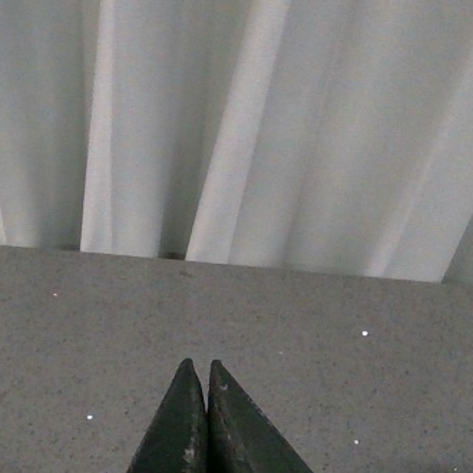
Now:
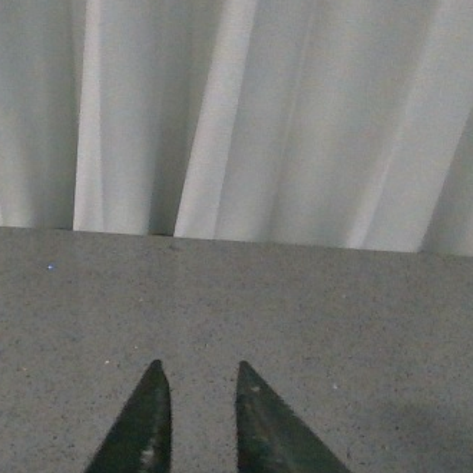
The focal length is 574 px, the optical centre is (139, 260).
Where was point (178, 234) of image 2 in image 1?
[190, 258]
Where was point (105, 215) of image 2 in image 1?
[114, 236]
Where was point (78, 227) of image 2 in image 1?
[85, 248]
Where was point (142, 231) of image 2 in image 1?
[153, 254]
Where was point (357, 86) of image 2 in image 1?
[387, 110]
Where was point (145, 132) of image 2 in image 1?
[158, 154]
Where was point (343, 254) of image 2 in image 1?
[363, 284]
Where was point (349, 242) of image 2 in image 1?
[369, 271]
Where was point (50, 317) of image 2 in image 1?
[55, 353]
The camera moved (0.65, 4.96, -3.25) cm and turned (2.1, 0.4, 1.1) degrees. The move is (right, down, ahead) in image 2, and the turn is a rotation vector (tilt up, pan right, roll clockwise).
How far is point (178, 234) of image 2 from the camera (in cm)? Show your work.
Match in image 1: (190, 258)
Lens distortion: small
Corrected for the turn = (190, 258) rotated by (-2.1, -0.4, -1.1) degrees = (186, 278)
Disparity in y = 278 - 234 = 44 px
Pixels from centre = 278 - 260 = 18 px
Depth = (focal length * move down - pixels from centre * move ahead) / disparity = (574 * 4.96 - 18 * (-3.25)) / 44 = (2847.04 - (-58.5)) / 44 = 2905.54 / 44 = 66.0 cm
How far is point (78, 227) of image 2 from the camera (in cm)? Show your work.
Match in image 1: (85, 248)
Lens distortion: small
Corrected for the turn = (85, 248) rotated by (-2.1, -0.4, -1.1) degrees = (81, 270)
Disparity in y = 270 - 227 = 43 px
Pixels from centre = 270 - 260 = 10 px
Depth = (focal length * move down - pixels from centre * move ahead) / disparity = (574 * 4.96 - 10 * (-3.25)) / 43 = (2847.04 - (-32.5)) / 43 = 2879.54 / 43 = 67.0 cm
